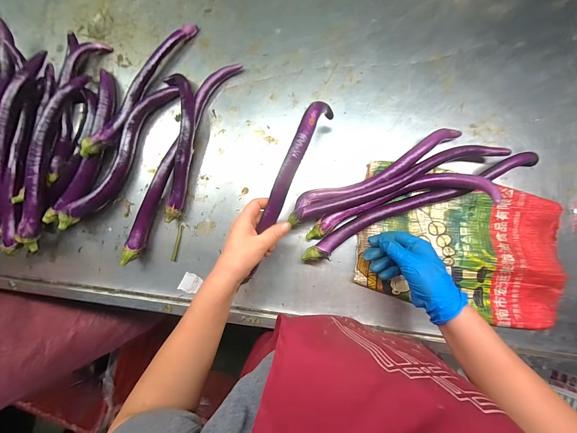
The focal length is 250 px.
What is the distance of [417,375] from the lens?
217 millimetres

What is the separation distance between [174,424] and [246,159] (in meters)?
0.385

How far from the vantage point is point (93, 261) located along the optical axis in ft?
1.599

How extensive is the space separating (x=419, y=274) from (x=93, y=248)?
0.575 metres

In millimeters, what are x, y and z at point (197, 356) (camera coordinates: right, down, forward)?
(-114, 176, 312)

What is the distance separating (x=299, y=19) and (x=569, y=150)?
0.520m

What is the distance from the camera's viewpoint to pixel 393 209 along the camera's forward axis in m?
0.404

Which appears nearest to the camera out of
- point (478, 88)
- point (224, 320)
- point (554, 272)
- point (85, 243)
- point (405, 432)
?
point (405, 432)

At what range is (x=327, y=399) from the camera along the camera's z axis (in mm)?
187

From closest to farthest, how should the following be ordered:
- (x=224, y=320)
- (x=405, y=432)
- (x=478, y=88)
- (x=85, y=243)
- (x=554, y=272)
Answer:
(x=405, y=432) < (x=224, y=320) < (x=554, y=272) < (x=478, y=88) < (x=85, y=243)

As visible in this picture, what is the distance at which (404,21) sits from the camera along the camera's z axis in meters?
0.450

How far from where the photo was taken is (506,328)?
1.325 feet

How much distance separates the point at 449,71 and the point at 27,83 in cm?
78.2

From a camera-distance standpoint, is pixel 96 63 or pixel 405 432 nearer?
pixel 405 432

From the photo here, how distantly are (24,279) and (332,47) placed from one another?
0.748 metres

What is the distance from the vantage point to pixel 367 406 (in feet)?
0.602

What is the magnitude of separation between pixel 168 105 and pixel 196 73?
82mm

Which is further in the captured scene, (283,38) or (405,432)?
(283,38)

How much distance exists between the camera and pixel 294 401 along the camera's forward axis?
183 mm

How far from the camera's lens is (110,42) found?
1.660 ft

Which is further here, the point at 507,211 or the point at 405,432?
the point at 507,211

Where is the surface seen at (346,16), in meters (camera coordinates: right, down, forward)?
(0.108, -0.371, 0.463)

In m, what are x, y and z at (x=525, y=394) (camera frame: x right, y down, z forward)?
(0.246, 0.184, 0.258)
